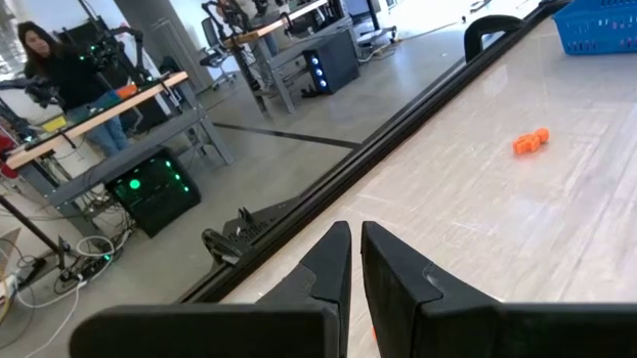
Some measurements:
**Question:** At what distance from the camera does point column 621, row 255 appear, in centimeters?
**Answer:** Its depth is about 21.6 cm.

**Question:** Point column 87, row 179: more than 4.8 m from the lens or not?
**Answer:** nope

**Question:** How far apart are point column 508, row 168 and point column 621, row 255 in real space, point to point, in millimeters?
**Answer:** My estimate is 133 mm.

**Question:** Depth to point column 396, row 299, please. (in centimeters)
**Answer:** Point column 396, row 299 sits about 6.8 cm away.

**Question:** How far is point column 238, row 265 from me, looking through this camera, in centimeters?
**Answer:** The camera is 34.5 cm from point column 238, row 265.

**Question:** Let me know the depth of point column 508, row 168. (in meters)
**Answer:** It's roughly 0.333 m from the lens.

